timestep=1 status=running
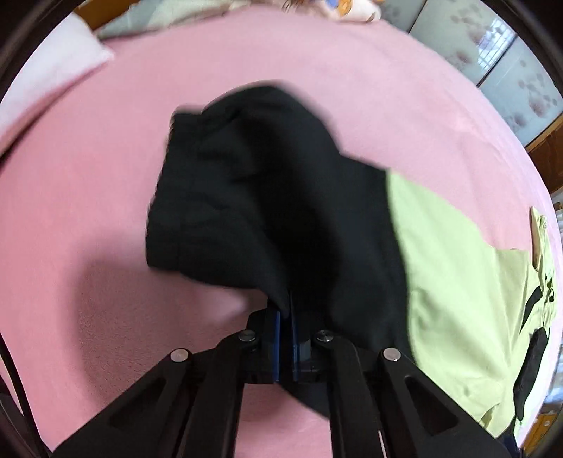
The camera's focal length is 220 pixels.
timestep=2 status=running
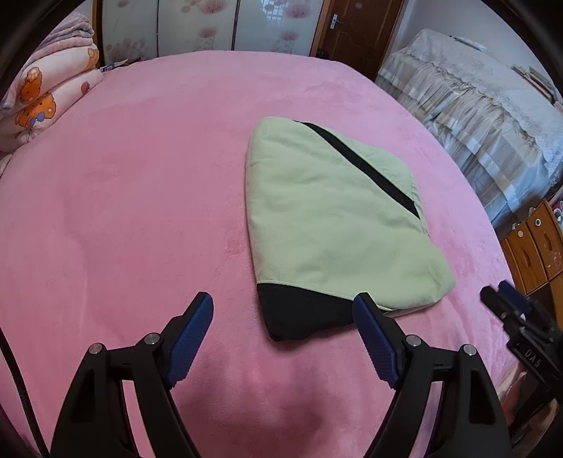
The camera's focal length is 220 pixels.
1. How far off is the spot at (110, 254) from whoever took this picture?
~21.2 centimeters
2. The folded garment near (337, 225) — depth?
~23.9 centimeters
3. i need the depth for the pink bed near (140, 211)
~25.2 centimeters
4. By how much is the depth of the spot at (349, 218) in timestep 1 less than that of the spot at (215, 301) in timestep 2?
8.9 centimeters
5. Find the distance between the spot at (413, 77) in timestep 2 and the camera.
~95.4 centimeters
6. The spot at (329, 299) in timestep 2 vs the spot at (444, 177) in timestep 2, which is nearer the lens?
the spot at (329, 299) in timestep 2
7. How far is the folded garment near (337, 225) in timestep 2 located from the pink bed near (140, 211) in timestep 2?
~25.9 centimeters
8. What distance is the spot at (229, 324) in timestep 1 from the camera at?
~10.7 centimeters
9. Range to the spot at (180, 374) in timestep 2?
~6.5 centimeters
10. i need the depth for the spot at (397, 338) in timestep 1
~11.2 centimeters
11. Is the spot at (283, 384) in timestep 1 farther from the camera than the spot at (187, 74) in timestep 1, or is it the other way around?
the spot at (187, 74) in timestep 1
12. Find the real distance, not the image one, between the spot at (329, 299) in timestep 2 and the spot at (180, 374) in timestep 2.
~15.9 centimeters
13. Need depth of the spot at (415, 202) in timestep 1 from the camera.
~14.9 centimeters
